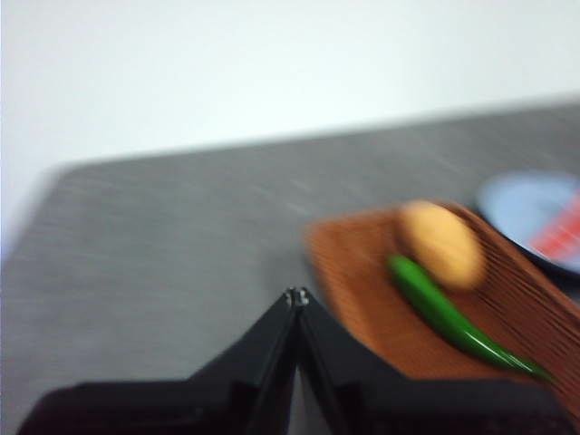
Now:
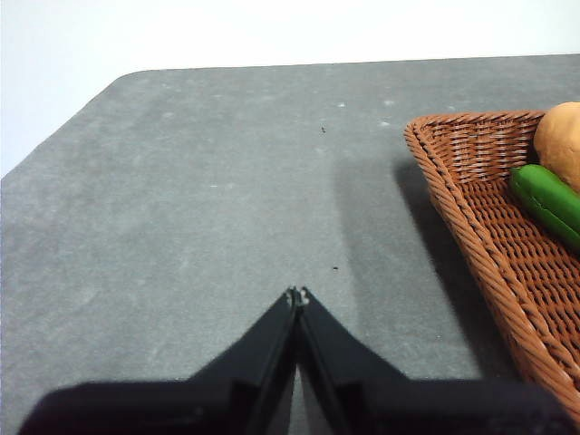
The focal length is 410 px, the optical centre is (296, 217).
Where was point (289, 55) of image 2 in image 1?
[212, 140]
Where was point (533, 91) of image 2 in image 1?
[413, 155]
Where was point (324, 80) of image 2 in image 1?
[246, 161]
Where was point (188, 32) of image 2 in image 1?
[117, 132]
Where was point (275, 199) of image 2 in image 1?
[214, 295]
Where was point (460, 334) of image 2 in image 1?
hidden
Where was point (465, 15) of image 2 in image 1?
[355, 92]
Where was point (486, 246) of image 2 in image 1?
hidden
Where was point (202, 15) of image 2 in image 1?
[129, 117]
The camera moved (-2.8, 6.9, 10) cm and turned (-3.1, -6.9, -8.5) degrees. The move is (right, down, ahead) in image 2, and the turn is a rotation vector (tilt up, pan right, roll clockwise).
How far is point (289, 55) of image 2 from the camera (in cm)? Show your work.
In image 1: (212, 140)
Lens distortion: small
Without the rotation = (212, 140) rotated by (3.1, 6.9, 8.5) degrees = (275, 110)
Disparity in y = 110 − 55 = 55 px
Pixels from centre = 110 − 217 = -107 px
Depth = (focal length × move down − pixels from centre × move ahead) / disparity = (410 × 6.9 − (-107) × 10) / 55 = (2829 − (-1070)) / 55 = 3899 / 55 = 70.9 cm
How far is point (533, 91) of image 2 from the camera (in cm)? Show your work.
In image 1: (413, 155)
Lens distortion: small
Without the rotation = (413, 155) rotated by (3.1, 6.9, 8.5) degrees = (480, 152)
Disparity in y = 152 − 91 = 61 px
Pixels from centre = 152 − 217 = -65 px
Depth = (focal length × move down − pixels from centre × move ahead) / disparity = (410 × 6.9 − (-65) × 10) / 61 = (2829 − (-650)) / 61 = 3479 / 61 = 57.0 cm
